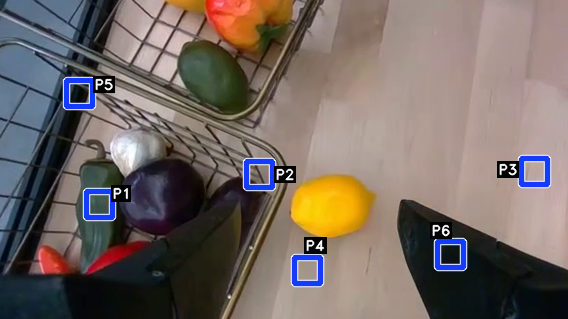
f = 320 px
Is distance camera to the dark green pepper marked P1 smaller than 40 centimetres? Yes
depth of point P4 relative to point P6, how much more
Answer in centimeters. 21.3 centimetres
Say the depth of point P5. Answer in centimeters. 33.1 centimetres
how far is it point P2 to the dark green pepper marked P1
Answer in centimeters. 14.1 centimetres
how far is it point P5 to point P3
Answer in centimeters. 45.0 centimetres
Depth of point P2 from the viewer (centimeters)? 28.1 centimetres
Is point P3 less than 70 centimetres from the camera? Yes
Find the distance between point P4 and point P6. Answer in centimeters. 22.8 centimetres
